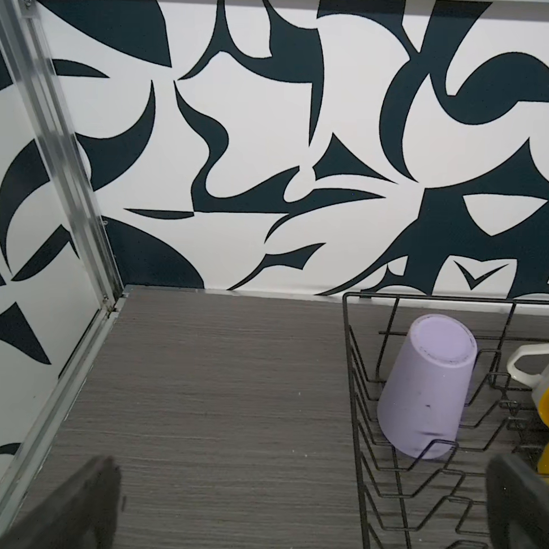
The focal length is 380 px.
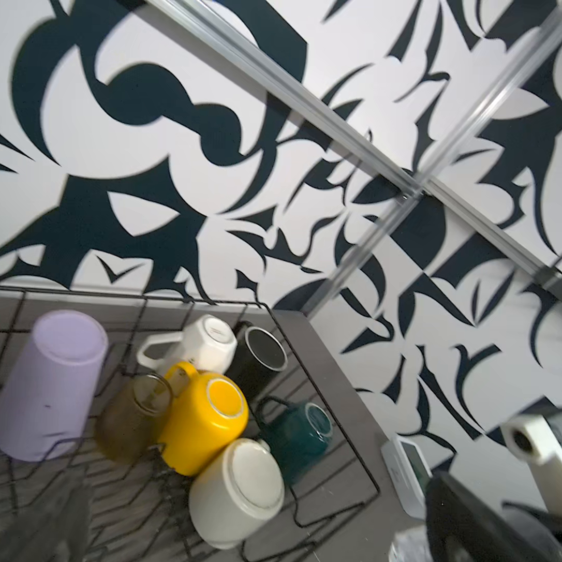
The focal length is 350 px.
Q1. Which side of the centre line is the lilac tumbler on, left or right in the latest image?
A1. left

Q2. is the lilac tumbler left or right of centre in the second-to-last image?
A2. right

